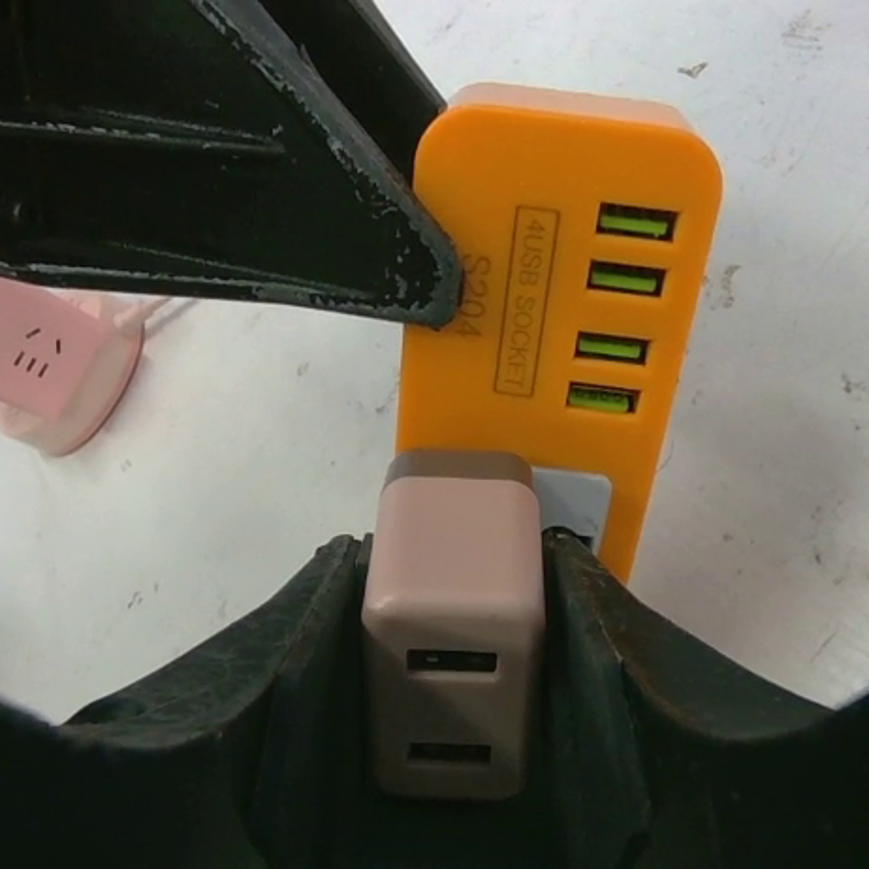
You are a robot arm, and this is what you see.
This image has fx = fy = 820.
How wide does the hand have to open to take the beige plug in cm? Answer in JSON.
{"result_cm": 2.5}
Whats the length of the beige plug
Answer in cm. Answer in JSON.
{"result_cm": 5.5}
